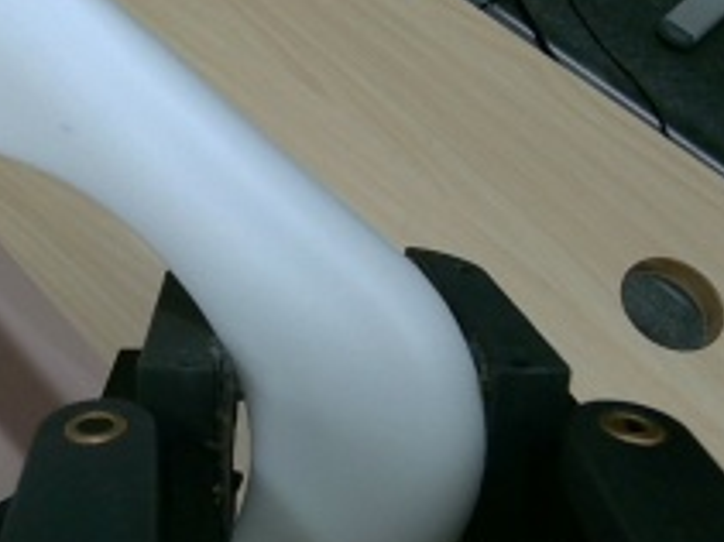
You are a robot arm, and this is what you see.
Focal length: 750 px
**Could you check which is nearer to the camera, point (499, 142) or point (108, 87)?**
Point (108, 87) sits closer.

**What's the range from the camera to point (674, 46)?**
54.0 in from the camera.

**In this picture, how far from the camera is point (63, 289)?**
Maybe 13.3 in.

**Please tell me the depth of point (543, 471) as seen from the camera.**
Approximately 3.2 in.

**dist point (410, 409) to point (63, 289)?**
It comes to 11.8 in.

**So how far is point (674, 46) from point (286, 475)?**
Roughly 57.4 in in a straight line.

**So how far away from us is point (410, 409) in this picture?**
Maybe 3.0 in.

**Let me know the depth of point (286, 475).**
3.2 in from the camera.

